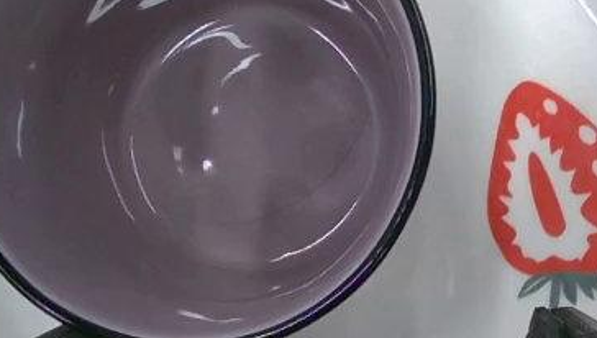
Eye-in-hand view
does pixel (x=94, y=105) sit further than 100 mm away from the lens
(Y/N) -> Y
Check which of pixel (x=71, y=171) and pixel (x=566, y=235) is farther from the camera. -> pixel (x=566, y=235)
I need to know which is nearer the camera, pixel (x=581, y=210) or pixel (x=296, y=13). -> pixel (x=296, y=13)
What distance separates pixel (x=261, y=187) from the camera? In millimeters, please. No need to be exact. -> 167 mm
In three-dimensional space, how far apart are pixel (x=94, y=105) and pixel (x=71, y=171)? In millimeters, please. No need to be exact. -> 16 mm
